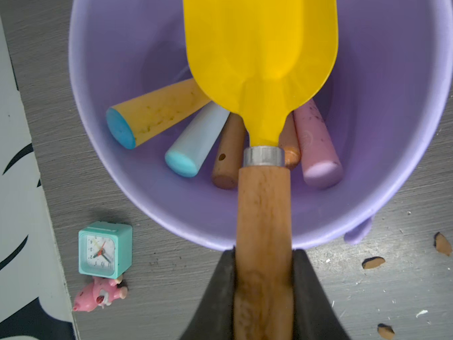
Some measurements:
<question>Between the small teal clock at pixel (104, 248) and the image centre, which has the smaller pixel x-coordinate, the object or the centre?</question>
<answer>the object</answer>
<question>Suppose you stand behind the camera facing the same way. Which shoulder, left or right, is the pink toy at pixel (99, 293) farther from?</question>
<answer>right</answer>
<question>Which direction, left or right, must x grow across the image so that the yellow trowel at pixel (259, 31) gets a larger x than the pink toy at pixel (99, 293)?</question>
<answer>right</answer>
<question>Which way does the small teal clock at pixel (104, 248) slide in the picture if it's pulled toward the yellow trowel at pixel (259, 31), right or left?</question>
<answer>right</answer>
